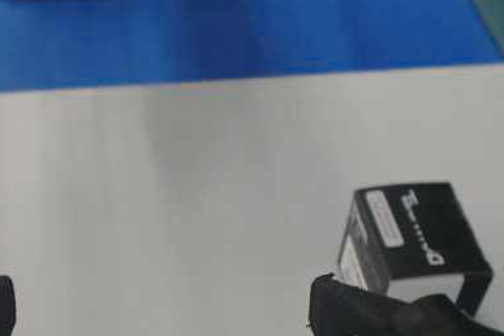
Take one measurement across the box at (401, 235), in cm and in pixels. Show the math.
Actual size ~ 6.5 cm
Endpoints: (346, 224), (482, 253)
Size in pixels = sqrt((482 - 346)**2 + (253 - 224)**2) = 139 px
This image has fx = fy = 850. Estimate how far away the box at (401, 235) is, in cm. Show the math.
Distance = focal length * actual size / size in pixels = 850 * 6.5 / 139 = 39.7 cm
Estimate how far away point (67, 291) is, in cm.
42.9
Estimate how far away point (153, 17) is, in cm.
74.0
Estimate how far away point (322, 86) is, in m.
0.537
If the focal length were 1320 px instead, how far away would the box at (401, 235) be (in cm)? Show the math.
Distance = focal length * actual size / size in pixels = 1320 * 6.5 / 139 = 61.7 cm
